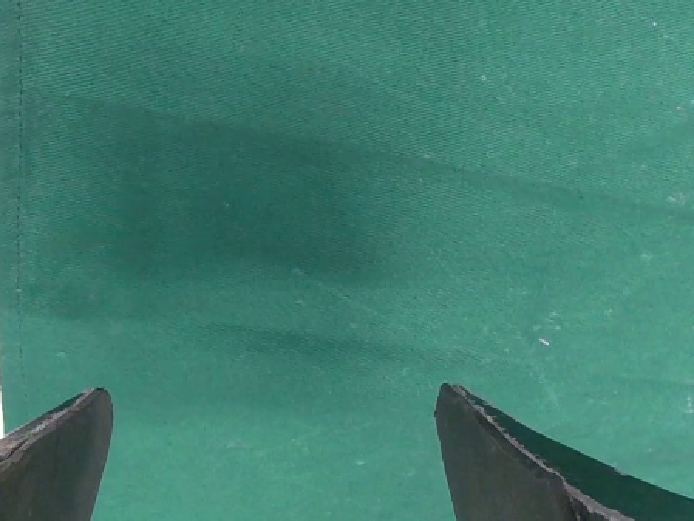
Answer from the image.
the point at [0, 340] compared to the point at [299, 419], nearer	the point at [0, 340]
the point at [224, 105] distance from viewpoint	14.3 cm
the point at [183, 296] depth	16.7 cm
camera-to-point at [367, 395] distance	19.7 cm
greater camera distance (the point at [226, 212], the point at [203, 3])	the point at [226, 212]
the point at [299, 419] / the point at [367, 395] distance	2.4 cm
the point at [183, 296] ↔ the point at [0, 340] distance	5.4 cm
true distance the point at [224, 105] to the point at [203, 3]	2.2 cm
